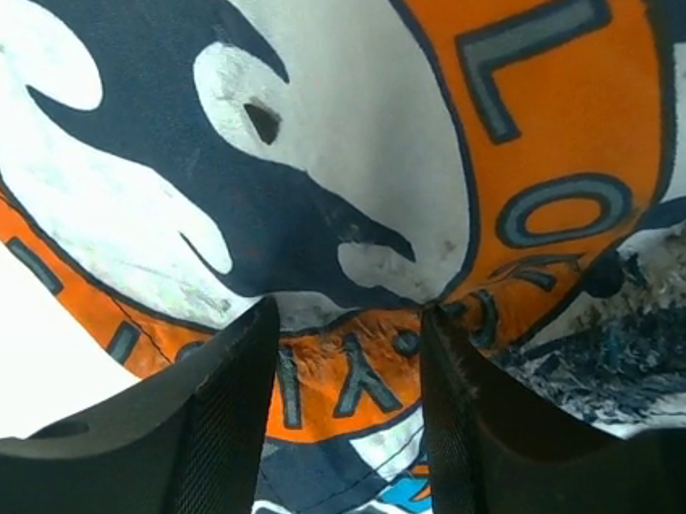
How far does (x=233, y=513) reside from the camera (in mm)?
101

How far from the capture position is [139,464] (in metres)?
0.061

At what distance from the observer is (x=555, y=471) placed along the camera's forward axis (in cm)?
4.1

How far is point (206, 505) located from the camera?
0.085 m

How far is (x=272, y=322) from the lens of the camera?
0.137m

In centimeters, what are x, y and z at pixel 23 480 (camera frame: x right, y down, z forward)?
(-2.3, 1.6, 4.6)

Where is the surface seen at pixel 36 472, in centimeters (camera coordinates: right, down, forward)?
(-2.1, 1.4, 4.3)

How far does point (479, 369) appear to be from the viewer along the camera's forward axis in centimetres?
9.9

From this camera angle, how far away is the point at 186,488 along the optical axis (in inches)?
3.01

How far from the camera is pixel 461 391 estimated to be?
91 millimetres

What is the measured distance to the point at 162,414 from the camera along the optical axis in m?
0.081
